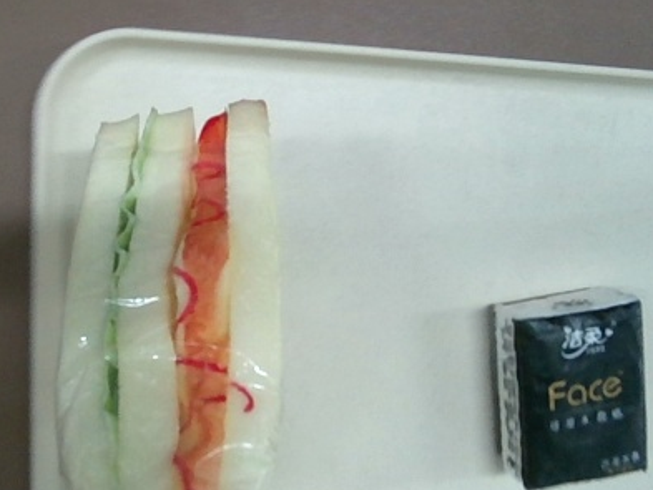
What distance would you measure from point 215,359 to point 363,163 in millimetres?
160

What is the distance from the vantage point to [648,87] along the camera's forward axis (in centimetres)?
29.9

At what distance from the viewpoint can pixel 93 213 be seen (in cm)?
13.9

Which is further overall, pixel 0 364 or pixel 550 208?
pixel 550 208

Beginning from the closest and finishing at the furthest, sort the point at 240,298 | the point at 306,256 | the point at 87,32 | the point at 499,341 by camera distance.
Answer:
1. the point at 240,298
2. the point at 87,32
3. the point at 306,256
4. the point at 499,341

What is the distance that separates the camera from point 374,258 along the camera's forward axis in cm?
27.4

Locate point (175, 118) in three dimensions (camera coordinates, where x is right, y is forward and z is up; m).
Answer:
(-0.037, 0.152, 0.030)

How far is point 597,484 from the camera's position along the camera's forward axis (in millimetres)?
313

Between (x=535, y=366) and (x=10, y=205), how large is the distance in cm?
22.2

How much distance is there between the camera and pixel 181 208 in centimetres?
13.6

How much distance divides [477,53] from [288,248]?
11.3cm

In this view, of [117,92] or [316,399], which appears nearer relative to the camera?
[117,92]

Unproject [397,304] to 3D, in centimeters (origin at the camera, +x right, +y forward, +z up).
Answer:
(3.0, 27.9, -2.5)

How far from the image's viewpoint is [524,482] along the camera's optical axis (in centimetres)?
28.2

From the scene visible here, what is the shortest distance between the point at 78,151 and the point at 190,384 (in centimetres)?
15.2

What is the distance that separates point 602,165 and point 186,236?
0.224 m

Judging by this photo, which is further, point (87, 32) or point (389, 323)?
point (389, 323)

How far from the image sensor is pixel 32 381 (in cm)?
24.5

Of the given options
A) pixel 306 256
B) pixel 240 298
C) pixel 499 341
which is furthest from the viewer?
pixel 499 341

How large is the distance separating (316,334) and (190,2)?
143 mm

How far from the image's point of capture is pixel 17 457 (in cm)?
24.8

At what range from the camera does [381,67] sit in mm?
266

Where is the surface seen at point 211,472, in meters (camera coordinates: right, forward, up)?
(-0.021, 0.116, -0.042)
